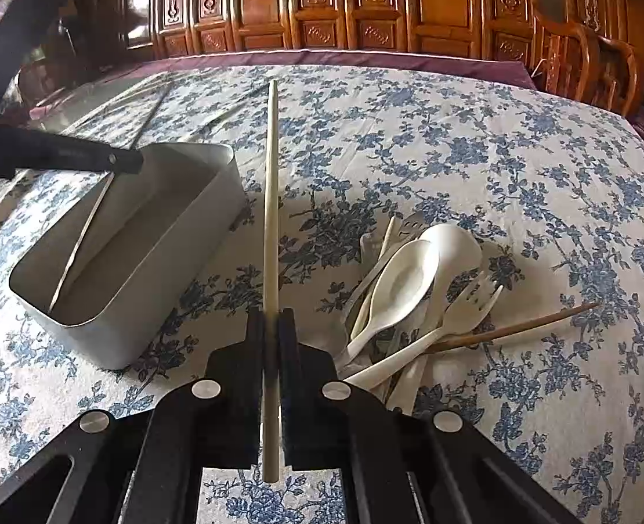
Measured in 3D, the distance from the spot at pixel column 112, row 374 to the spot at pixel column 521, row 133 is 52 centimetres.
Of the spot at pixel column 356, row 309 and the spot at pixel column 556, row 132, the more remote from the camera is the spot at pixel column 556, row 132.
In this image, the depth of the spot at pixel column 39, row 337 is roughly 22 centimetres.
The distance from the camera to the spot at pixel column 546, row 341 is 21 centimetres.
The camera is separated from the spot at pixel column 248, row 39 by 123 centimetres.
